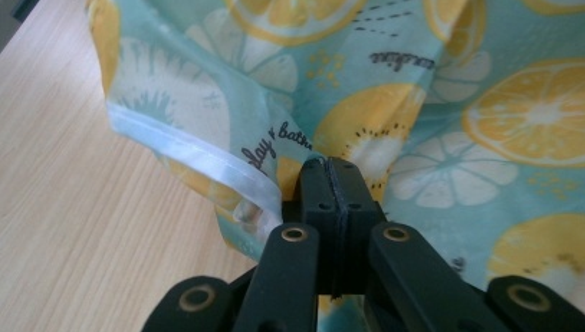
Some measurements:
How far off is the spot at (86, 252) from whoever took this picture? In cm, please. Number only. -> 19.1
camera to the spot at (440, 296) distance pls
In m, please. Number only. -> 0.053
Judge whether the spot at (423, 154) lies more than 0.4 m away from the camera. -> No
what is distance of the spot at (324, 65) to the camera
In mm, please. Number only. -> 149
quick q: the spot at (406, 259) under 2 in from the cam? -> No
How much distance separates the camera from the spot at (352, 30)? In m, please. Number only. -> 0.145
